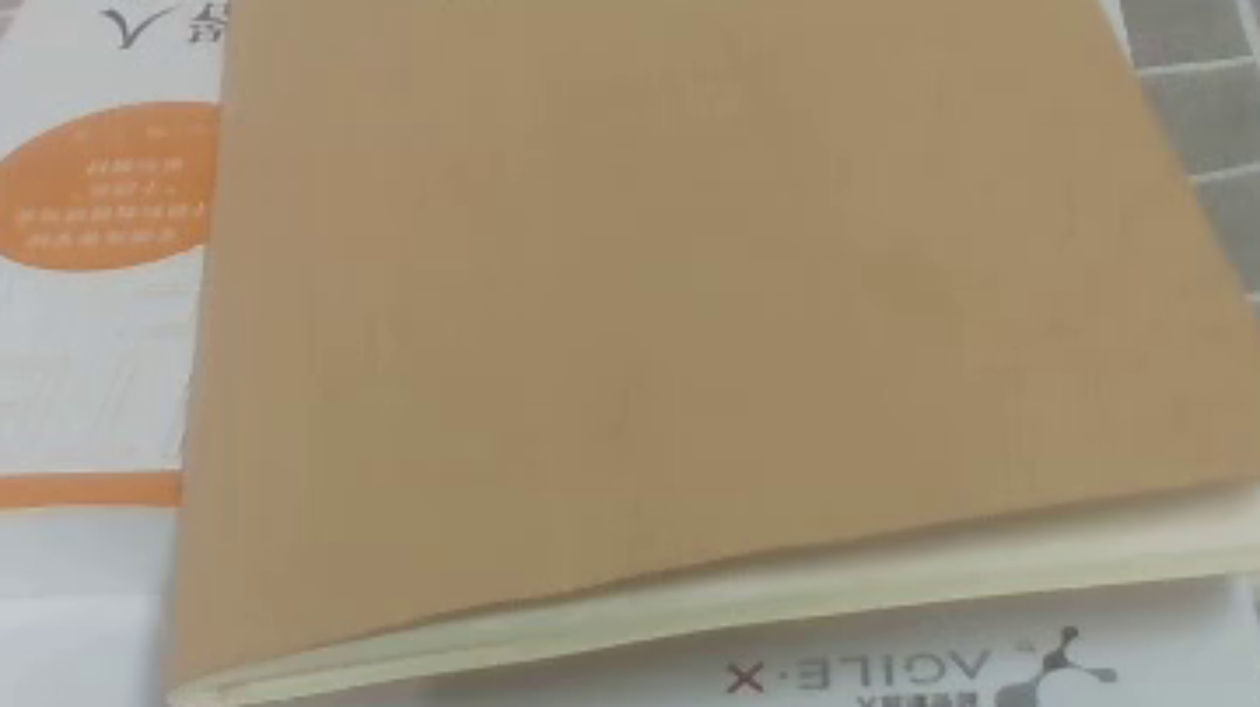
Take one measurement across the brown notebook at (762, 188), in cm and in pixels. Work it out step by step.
Physical size ≈ 13.7 cm
Opposite edges: (205, 315), (1141, 103)
Size in the image = √((1141 − 205)² + (315 − 103)²) = 960 px
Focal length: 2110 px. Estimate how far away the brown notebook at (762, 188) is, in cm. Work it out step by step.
Depth = focal length × physical size / size in the image = 2110 × 13.7 / 960 = 30.1 cm
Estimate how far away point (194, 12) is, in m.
0.380
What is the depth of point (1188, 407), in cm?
25.5
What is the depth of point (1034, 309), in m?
0.273
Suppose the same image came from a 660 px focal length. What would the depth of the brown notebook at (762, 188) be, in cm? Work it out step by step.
Depth = focal length × physical size / size in the image = 660 × 13.7 / 960 = 9.4 cm
